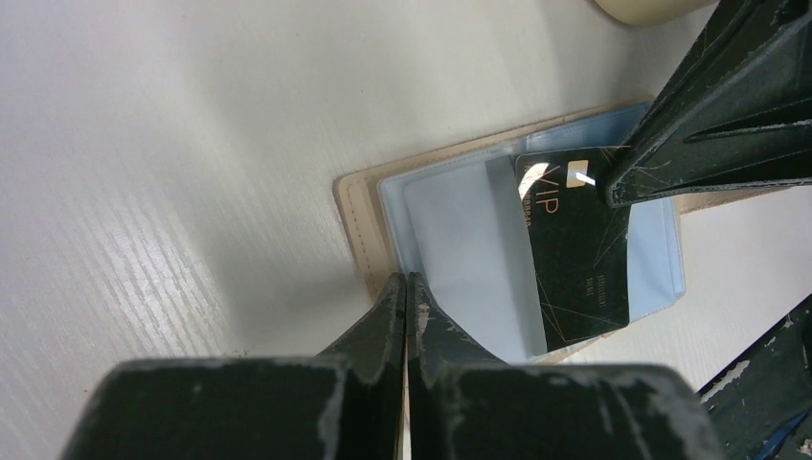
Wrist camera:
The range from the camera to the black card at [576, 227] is 17.3 centimetres.
